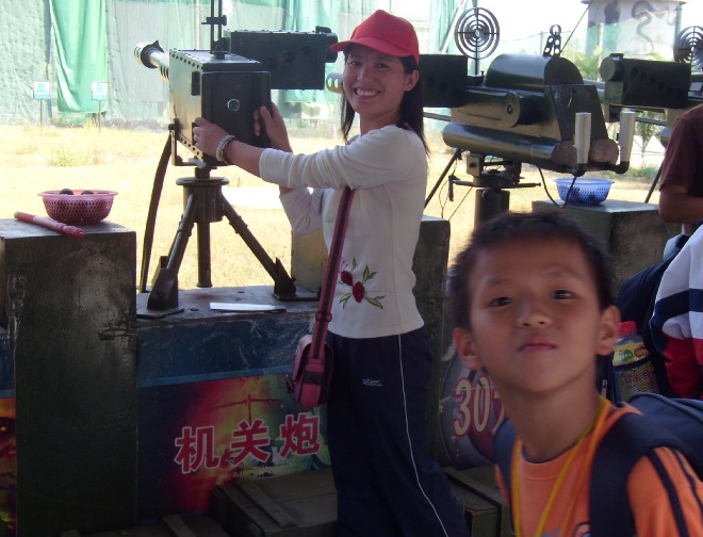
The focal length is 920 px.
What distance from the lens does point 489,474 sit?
354 cm

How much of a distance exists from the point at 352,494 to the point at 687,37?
312 cm

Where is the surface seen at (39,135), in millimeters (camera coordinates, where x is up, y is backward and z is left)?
(1349, -9314, 3168)

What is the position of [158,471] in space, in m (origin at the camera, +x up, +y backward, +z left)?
(-0.68, -3.09, 0.65)

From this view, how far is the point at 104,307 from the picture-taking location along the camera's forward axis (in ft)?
9.69

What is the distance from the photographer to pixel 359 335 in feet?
8.36

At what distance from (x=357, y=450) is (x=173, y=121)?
125 cm

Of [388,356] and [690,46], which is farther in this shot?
[690,46]

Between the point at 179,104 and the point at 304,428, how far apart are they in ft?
4.07

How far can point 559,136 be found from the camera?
3.06 m

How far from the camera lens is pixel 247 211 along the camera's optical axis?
6.70 meters

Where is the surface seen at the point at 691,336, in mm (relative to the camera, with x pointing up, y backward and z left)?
(-145, -1953, -728)

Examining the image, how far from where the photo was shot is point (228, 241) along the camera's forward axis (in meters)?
6.05

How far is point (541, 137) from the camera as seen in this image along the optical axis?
124 inches

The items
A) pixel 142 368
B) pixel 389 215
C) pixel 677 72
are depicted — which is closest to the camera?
pixel 389 215

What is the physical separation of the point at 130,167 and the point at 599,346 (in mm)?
7461

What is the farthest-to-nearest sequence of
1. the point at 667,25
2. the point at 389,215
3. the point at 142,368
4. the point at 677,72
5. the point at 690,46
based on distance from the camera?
the point at 667,25
the point at 690,46
the point at 677,72
the point at 142,368
the point at 389,215

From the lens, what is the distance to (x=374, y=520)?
2749 mm

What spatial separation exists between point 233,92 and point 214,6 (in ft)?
1.51

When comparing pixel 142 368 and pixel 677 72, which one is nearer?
pixel 142 368

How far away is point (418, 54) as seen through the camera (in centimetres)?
266

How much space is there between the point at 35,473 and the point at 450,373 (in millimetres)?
1532

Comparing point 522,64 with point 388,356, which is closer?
point 388,356
